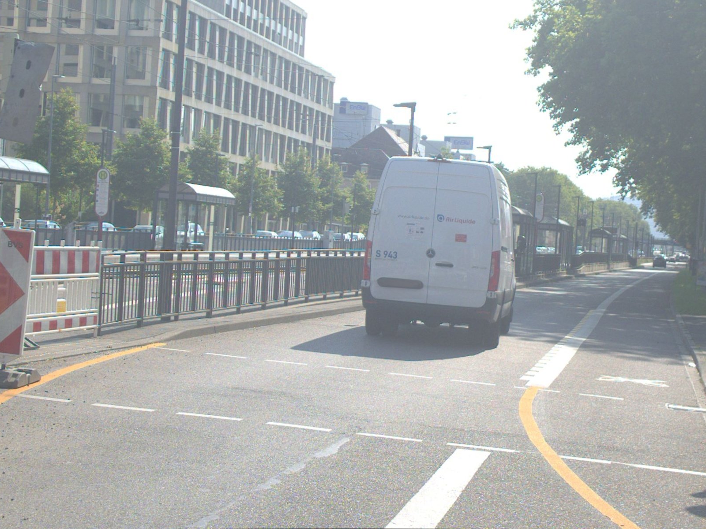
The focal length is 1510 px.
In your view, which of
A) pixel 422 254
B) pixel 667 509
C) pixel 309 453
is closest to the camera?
pixel 667 509

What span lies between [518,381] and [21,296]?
6.63m

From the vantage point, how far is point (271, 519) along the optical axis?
7898 millimetres

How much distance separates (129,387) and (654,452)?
4445 millimetres

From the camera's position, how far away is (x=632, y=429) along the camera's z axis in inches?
518

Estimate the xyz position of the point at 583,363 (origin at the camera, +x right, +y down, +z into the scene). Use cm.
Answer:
(307, 131, 2013)

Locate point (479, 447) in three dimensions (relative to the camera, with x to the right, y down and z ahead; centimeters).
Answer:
(92, 132, 1101)

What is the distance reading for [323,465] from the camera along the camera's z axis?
9.66 metres

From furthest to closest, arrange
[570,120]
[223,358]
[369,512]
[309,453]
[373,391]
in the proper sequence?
[570,120] > [223,358] > [373,391] > [309,453] > [369,512]

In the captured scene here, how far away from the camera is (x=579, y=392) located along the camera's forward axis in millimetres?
15870

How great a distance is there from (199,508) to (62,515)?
2.55ft

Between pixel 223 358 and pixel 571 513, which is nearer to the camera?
pixel 571 513

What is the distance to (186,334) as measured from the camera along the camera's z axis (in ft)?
59.8

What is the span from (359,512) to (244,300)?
14.5 meters

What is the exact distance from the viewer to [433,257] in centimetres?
2083

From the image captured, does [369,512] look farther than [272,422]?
No

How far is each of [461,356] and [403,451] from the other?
29.8 feet

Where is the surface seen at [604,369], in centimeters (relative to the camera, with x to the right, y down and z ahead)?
(324, 135, 1956)

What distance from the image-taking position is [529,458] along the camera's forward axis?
10.6 metres

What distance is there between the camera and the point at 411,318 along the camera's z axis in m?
22.3

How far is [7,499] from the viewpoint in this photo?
793 centimetres

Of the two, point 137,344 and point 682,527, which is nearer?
point 682,527

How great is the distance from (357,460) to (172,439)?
4.16 ft
